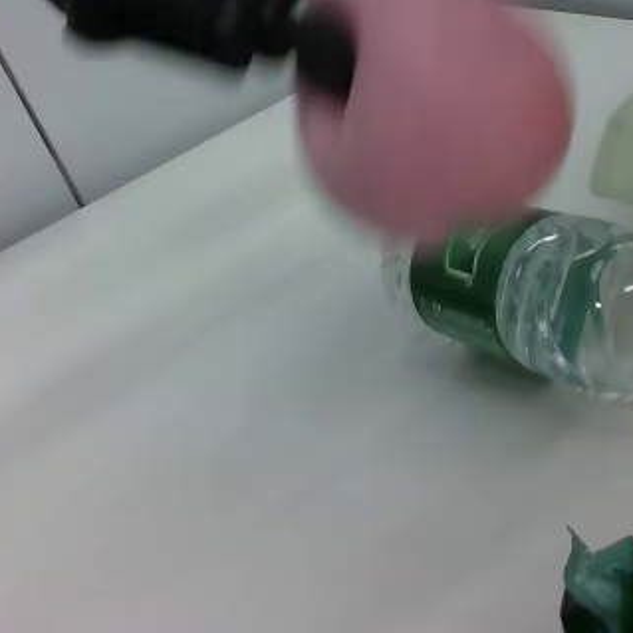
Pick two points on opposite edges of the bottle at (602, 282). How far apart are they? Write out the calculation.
True size: about 5.6 cm
Edges: (569, 381), (622, 227)
Size in pixels = sqrt((622 - 569)^2 + (381 - 227)^2) = 163 px
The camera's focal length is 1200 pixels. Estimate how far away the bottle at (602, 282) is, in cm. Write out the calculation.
Distance = focal length * true size / size in pixels = 1200 * 5.6 / 163 = 41.2 cm
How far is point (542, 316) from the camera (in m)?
0.413
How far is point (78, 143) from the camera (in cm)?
85.8
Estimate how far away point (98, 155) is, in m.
0.866
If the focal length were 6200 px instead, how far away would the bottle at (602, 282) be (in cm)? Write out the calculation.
Distance = focal length * true size / size in pixels = 6200 * 5.6 / 163 = 213.0 cm
